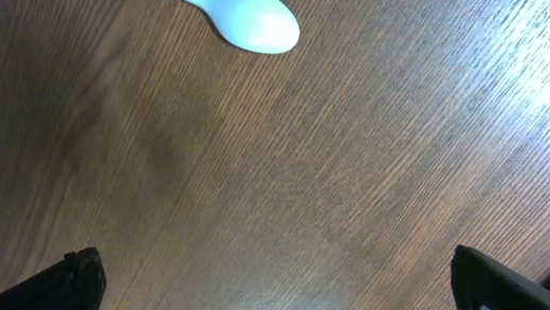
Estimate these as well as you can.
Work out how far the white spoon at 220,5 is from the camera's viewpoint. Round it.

About 0.19 metres.

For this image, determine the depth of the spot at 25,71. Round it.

About 0.22 metres.

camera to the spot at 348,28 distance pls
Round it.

About 0.19 metres.

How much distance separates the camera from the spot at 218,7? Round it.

About 0.19 metres.

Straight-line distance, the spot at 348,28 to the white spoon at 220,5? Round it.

About 0.07 metres.

